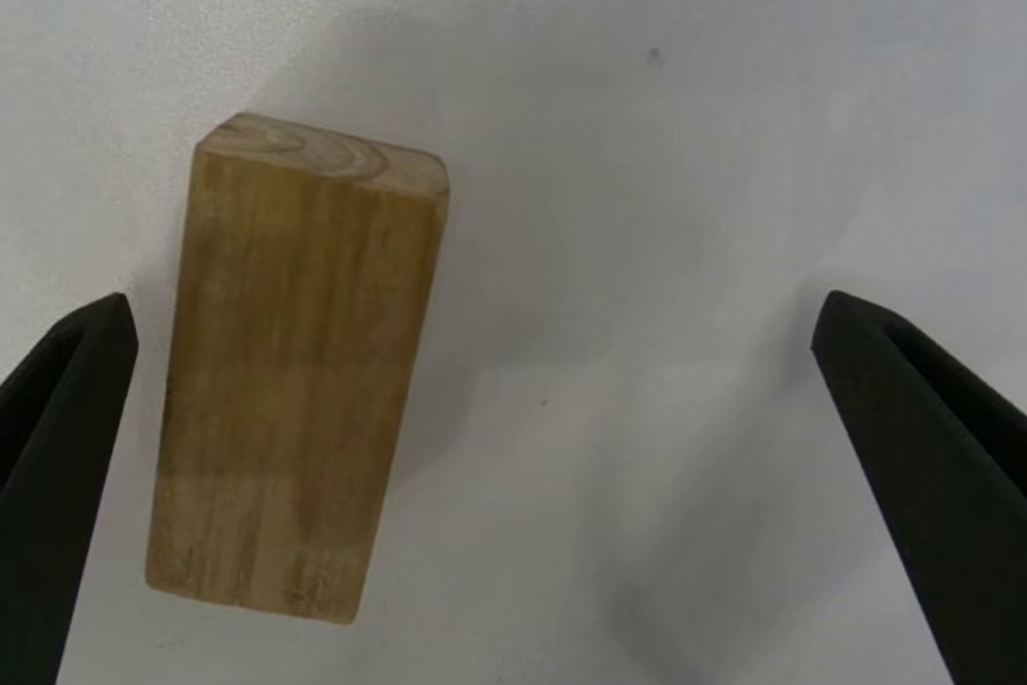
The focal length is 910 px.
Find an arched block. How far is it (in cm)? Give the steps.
Position in the image: (296, 371)
Edge pixels: (172, 347), (407, 394)
Size in the image = sqrt((407 - 172)^2 + (394 - 347)^2) = 240 px
Actual size ≈ 2.8 cm
Depth = focal length * actual size / size in the image = 910 * 2.8 / 240 = 10.6 cm
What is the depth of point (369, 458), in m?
0.112
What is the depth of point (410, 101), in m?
0.124
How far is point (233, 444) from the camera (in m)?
0.111
